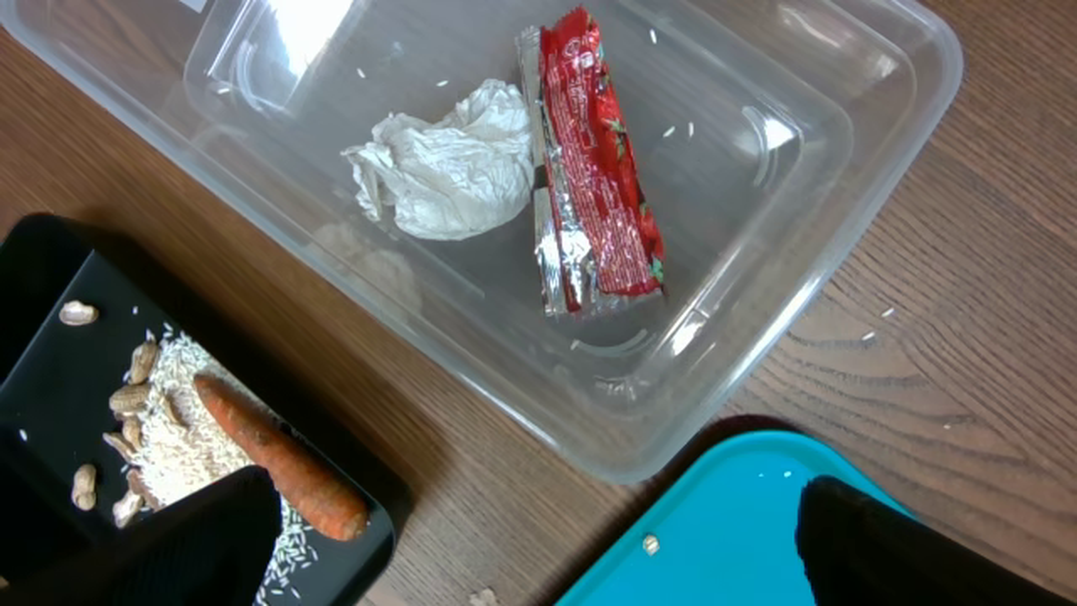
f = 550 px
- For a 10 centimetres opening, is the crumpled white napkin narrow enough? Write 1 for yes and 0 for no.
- 1
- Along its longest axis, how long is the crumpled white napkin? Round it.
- 9 centimetres.
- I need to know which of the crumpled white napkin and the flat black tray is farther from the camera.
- The flat black tray.
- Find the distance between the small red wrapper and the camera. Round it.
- 24 centimetres.
